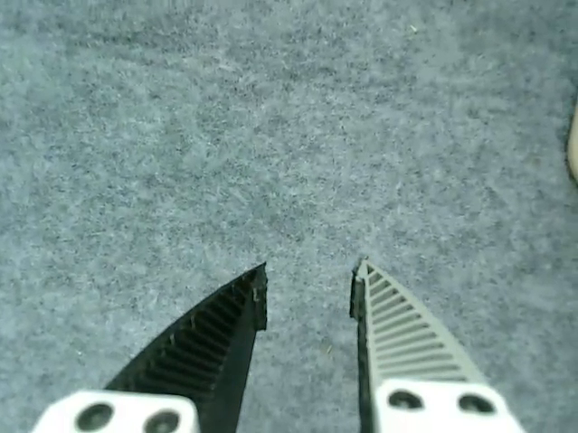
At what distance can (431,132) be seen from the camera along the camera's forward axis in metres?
0.141

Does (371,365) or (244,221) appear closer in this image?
(371,365)

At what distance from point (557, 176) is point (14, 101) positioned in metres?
0.194

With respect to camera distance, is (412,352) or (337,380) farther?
(337,380)

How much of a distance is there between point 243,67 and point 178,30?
0.086ft

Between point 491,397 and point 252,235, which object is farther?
point 252,235

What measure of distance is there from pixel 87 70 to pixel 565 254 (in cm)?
18.0

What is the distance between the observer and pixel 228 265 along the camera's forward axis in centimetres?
14.7

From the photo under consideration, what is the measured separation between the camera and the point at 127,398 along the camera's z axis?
0.242 ft

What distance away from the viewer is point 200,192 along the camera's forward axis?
5.80 inches

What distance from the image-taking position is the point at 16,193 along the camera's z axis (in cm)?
15.2

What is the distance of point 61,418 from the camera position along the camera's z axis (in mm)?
69

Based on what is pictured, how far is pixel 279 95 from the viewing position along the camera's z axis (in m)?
0.143

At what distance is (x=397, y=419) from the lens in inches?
2.73

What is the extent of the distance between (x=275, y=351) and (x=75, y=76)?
0.122 meters

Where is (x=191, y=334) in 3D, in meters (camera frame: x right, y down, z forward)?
(-0.023, 0.028, 0.097)

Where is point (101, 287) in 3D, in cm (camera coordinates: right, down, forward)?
(-6.9, 2.6, 15.1)

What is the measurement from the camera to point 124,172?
149 millimetres

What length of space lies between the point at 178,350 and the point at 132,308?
0.220 ft

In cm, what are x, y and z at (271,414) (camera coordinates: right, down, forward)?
(-0.6, 7.2, 14.8)

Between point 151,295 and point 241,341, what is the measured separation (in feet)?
0.185
